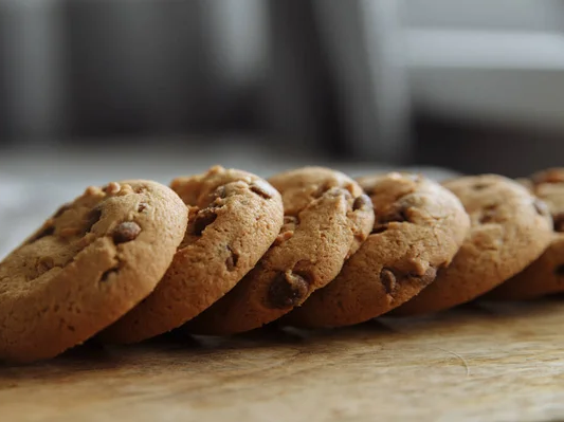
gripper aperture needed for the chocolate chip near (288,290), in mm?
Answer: 11 millimeters
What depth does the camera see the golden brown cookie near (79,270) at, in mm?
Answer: 283 millimeters
